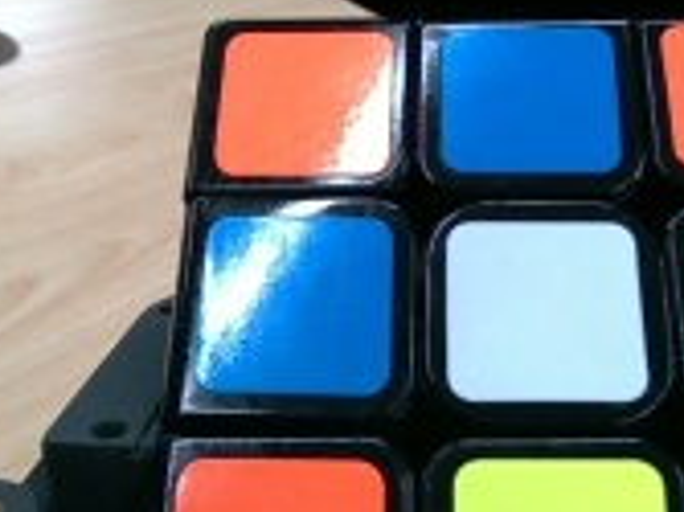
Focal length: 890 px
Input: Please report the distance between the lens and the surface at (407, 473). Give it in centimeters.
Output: 7.2
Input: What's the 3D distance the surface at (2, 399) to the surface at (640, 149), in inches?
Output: 9.1
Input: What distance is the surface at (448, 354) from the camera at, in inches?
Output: 3.0
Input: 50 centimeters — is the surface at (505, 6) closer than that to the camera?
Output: no
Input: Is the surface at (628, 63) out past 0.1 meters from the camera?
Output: no
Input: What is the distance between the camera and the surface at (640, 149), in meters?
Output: 0.082
